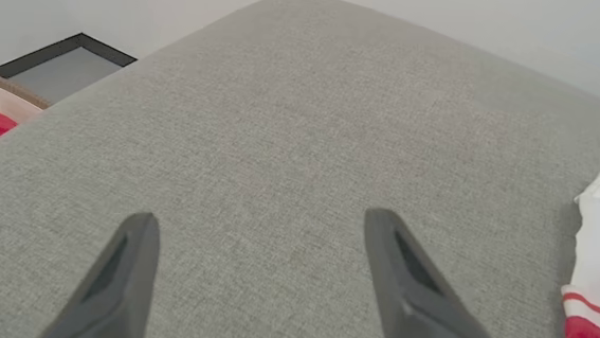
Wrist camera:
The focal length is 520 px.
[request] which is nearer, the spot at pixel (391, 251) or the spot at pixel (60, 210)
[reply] the spot at pixel (391, 251)
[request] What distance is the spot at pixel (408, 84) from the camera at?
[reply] 39.9 cm
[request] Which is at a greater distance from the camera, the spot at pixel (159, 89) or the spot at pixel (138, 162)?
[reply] the spot at pixel (159, 89)
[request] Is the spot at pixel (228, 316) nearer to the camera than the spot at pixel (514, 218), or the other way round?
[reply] the spot at pixel (228, 316)
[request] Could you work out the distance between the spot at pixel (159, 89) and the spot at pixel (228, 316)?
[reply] 18.5 cm
